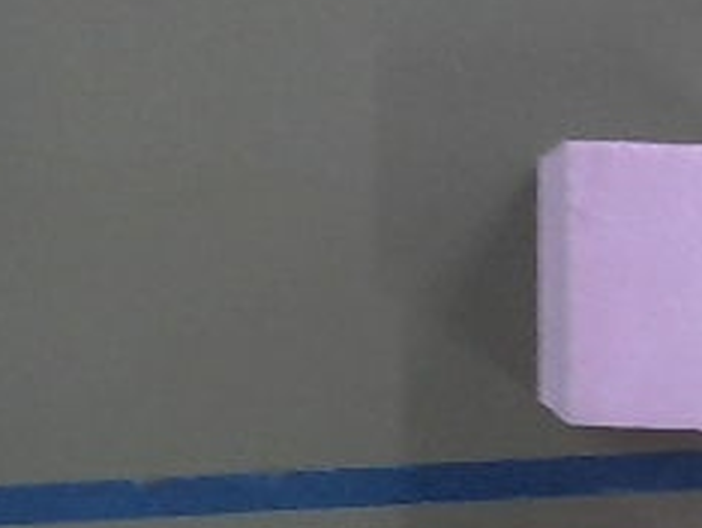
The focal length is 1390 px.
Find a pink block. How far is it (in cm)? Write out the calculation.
Pixel: (700, 265)
Edges: (700, 145), (700, 427)
Apparent span = 427 - 145 = 282 px
True span: about 5.5 cm
Depth = focal length * true span / apparent span = 1390 * 5.5 / 282 = 27.1 cm
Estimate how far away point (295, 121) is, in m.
0.328
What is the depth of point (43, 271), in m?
0.324
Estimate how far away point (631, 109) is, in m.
0.332
